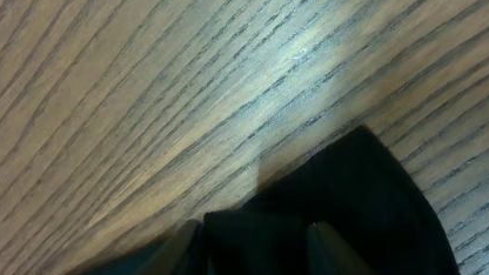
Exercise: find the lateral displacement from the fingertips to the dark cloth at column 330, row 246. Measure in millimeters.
16 millimeters right
